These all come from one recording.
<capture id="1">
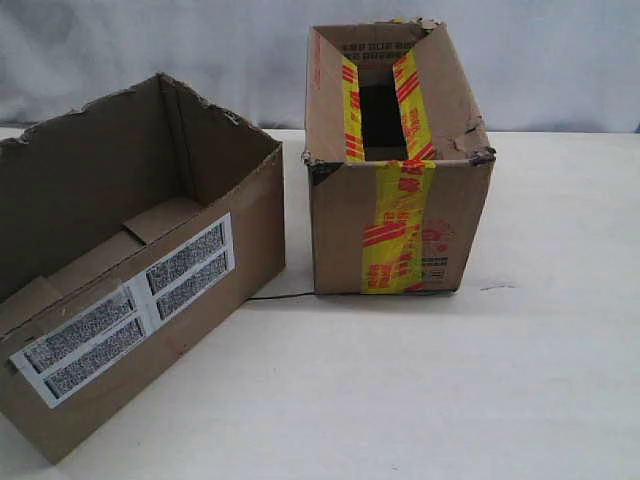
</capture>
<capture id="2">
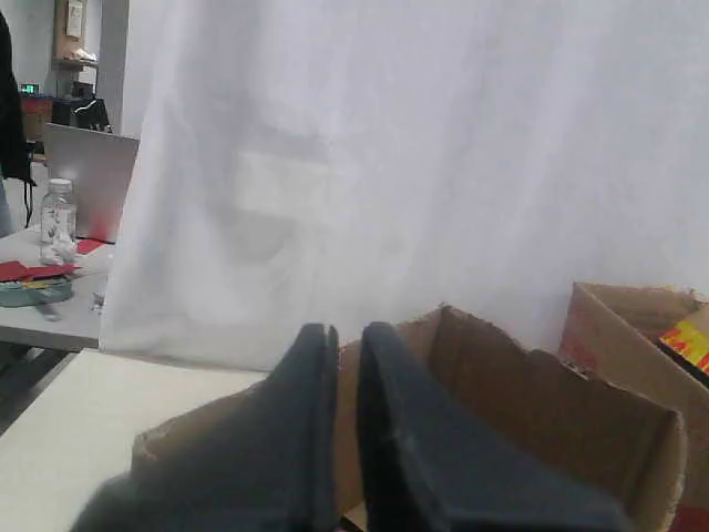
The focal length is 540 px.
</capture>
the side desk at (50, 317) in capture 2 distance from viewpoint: 829 millimeters
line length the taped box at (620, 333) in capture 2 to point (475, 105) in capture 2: 292 millimeters
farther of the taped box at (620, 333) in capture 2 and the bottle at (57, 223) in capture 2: The bottle
